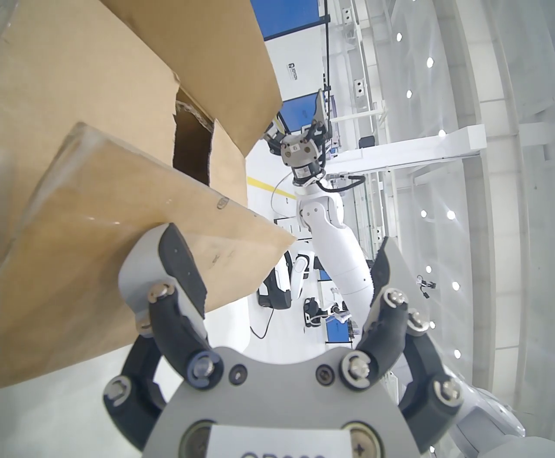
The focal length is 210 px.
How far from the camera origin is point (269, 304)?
228.9 cm

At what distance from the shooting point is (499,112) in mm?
5640

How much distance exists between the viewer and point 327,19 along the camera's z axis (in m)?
2.181

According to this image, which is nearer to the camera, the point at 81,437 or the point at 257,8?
the point at 81,437

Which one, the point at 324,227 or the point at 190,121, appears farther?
the point at 324,227

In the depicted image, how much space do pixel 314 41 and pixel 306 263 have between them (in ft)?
9.011

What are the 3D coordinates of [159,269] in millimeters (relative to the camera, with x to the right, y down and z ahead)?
(-48, 16, 79)

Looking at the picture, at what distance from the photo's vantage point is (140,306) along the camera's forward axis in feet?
0.257

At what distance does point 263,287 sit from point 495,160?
7892 mm

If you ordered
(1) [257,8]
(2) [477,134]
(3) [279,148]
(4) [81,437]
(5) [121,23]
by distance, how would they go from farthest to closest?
1. (2) [477,134]
2. (1) [257,8]
3. (3) [279,148]
4. (4) [81,437]
5. (5) [121,23]

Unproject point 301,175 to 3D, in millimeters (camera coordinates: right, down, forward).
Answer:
(38, -104, 398)

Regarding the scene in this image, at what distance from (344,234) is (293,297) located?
2.104 metres

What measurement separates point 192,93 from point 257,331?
2322mm

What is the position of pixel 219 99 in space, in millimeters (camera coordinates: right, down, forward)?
(-82, -168, 263)

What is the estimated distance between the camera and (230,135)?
1.036 ft

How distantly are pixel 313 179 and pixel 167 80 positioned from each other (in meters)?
0.274

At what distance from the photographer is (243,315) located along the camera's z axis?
0.641 m

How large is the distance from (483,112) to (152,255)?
29.919 ft

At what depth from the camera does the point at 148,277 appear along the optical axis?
0.257 ft

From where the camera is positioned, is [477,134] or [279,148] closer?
[279,148]

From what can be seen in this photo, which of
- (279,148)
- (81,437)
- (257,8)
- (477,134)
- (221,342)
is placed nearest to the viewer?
(81,437)

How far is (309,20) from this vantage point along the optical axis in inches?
85.44

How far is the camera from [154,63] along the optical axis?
0.591 ft
